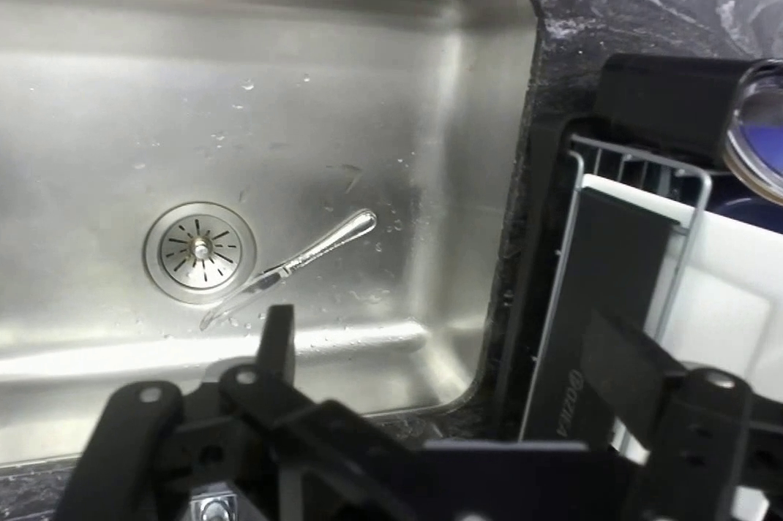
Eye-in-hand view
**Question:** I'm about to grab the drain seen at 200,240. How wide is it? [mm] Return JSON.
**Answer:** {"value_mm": 112}

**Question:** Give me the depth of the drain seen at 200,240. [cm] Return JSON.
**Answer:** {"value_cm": 55.7}

